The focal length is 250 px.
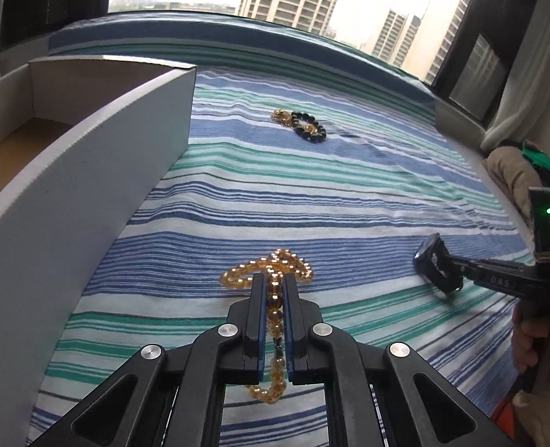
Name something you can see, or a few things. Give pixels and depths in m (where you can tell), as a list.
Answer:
- large open white box [84, 160]: 0.106 m
- watch [434, 263]: 0.226 m
- amber bead necklace [270, 263]

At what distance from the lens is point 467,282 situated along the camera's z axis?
24.9 cm

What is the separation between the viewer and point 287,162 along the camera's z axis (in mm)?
299

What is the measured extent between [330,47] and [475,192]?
21.29 inches

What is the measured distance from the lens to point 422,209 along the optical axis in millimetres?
324

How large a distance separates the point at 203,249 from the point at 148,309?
0.211 feet

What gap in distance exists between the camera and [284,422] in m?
0.117

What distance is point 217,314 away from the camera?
15.7cm

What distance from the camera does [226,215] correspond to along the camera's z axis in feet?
0.710

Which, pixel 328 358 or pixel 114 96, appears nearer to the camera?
pixel 328 358

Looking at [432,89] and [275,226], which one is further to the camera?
[432,89]

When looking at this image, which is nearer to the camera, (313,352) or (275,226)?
(313,352)

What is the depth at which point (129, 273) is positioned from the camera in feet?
0.501

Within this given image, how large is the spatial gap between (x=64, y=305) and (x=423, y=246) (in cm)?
33.1

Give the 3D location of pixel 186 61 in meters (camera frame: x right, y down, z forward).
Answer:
(-0.212, -0.388, 0.481)

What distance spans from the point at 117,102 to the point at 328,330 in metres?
0.172

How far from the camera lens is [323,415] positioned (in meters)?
0.125

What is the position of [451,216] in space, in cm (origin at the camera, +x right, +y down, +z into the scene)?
(29.2, -0.9, 34.1)
